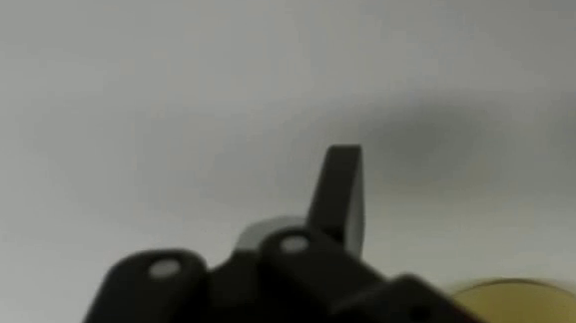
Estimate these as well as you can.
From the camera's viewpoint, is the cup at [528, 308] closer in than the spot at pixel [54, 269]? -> yes
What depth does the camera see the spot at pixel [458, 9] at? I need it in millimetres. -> about 222 mm
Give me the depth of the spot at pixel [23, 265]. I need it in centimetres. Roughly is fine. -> about 31 cm
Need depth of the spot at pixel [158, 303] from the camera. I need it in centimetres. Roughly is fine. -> about 11 cm
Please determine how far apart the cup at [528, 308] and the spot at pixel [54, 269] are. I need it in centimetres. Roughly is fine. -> about 18 cm
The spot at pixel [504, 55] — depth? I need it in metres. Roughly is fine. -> about 0.23 m
